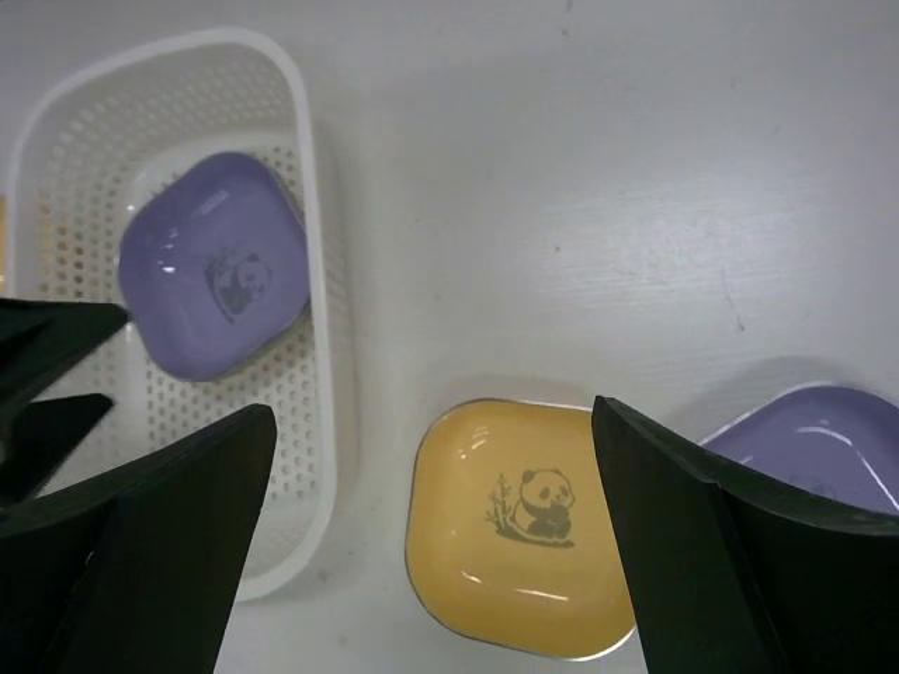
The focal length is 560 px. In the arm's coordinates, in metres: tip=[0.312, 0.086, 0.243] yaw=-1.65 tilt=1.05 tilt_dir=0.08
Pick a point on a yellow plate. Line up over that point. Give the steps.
Yellow plate: pixel (513, 562)
Going straight down, the gripper lands at: (534, 419)
Gap right in the picture ≈ -0.018 m
Gap up in the picture ≈ -0.091 m
Picture right, in the arm's axes = (cos(yaw), sin(yaw)) = (cos(-1.65), sin(-1.65)) = (-0.079, -0.997)
Picture up, in the arm's axes = (-sin(yaw), cos(yaw)) = (0.997, -0.079)
Move = gap right × picture right + gap up × picture up = -0.018 × (-0.079, -0.997) + (-0.091) × (0.997, -0.079) = (-0.089, 0.025) m
New position = tip + move = (0.312, 0.086) + (-0.089, 0.025) = (0.223, 0.111) m
Length of the move = √((-0.089)² + 0.025²) = 0.092 m
Already lined up (within 0.02 m)? 0.092 ≥ 0.02, so no
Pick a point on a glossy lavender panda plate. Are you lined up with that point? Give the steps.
Glossy lavender panda plate: pixel (214, 260)
Going straight down, the gripper lands at: (534, 419)
Gap right in the picture ≈ -0.231 m
Gap up in the picture ≈ 0.120 m
Picture right, in the arm's axes = (cos(yaw), sin(yaw)) = (cos(-1.65), sin(-1.65)) = (-0.079, -0.997)
Picture up, in the arm's axes = (-sin(yaw), cos(yaw)) = (0.997, -0.079)
Move = gap right × picture right + gap up × picture up = -0.231 × (-0.079, -0.997) + 0.120 × (0.997, -0.079) = (0.138, 0.221) m
New position = tip + move = (0.312, 0.086) + (0.138, 0.221) = (0.450, 0.307) m
Length of the move = √(0.138² + 0.221²) = 0.261 m
Lined up (within 0.02 m)? 0.261 ≥ 0.02, so no
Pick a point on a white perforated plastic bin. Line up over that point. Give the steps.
White perforated plastic bin: pixel (117, 132)
Going straight down, the gripper lands at: (534, 419)
Gap right in the picture ≈ -0.304 m
Gap up in the picture ≈ 0.221 m
Picture right, in the arm's axes = (cos(yaw), sin(yaw)) = (cos(-1.65), sin(-1.65)) = (-0.079, -0.997)
Picture up, in the arm's axes = (-sin(yaw), cos(yaw)) = (0.997, -0.079)
Move = gap right × picture right + gap up × picture up = -0.304 × (-0.079, -0.997) + 0.221 × (0.997, -0.079) = (0.244, 0.286) m
New position = tip + move = (0.312, 0.086) + (0.244, 0.286) = (0.556, 0.372) m
Length of the move = √(0.244² + 0.286²) = 0.376 m
Already lined up (within 0.02 m)? 0.376 ≥ 0.02, so no
